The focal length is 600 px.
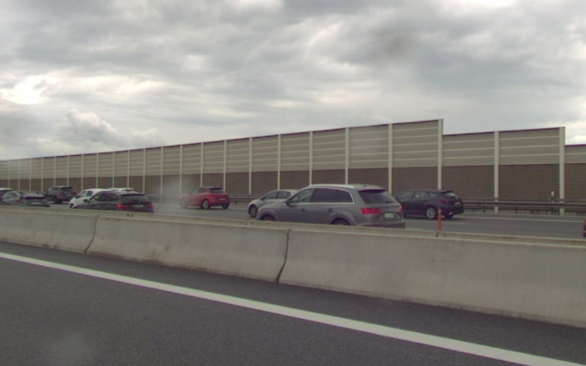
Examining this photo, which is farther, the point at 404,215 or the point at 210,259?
the point at 404,215

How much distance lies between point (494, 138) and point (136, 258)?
28514 millimetres

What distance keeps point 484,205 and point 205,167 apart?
106 ft

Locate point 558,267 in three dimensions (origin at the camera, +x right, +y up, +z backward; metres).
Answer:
(2.86, -0.89, -6.24)

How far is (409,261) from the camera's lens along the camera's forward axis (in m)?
7.52

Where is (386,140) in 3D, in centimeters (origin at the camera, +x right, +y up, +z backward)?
(663, 288, -4166)

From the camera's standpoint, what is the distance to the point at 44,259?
43.4 feet

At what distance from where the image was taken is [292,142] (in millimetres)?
48990

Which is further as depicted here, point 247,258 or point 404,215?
point 404,215

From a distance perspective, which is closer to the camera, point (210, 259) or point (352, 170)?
point (210, 259)

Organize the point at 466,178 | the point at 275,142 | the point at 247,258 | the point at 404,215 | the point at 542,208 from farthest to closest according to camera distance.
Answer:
the point at 275,142, the point at 466,178, the point at 542,208, the point at 404,215, the point at 247,258

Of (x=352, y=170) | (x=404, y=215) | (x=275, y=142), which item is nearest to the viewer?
(x=404, y=215)

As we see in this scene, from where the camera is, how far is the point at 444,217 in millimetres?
11877

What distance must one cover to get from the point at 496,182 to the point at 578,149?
5130mm

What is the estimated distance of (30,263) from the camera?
12376 millimetres

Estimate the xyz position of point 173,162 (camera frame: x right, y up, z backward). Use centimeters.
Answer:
(-1239, 215, -6372)

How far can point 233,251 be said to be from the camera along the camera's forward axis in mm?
9986

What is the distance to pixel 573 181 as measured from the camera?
105 ft

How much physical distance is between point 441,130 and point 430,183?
3459 mm

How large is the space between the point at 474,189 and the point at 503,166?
2.32 m

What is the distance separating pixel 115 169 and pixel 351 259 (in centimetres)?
7004

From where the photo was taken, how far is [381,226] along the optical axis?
15484 mm

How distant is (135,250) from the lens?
12.0 m
